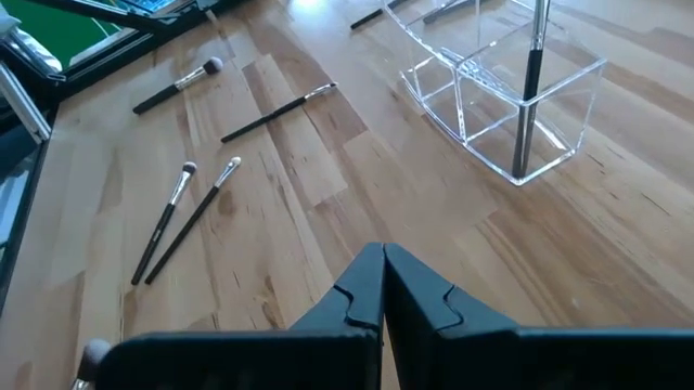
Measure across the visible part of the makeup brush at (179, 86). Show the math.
True size ≈ 14.1 cm
Opposite edges: (136, 114), (221, 61)
Apparent size = √((221 - 136)² + (114 - 61)²) = 100 px
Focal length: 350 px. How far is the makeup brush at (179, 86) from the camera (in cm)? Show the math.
Depth = focal length · true size / apparent size = 350 · 14.1 / 100 = 49.4 cm
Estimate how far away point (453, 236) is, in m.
0.25
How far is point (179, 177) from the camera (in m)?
0.38
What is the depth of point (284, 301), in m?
0.26
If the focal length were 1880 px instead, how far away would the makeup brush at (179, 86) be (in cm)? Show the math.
Depth = focal length · true size / apparent size = 1880 · 14.1 / 100 = 265.1 cm
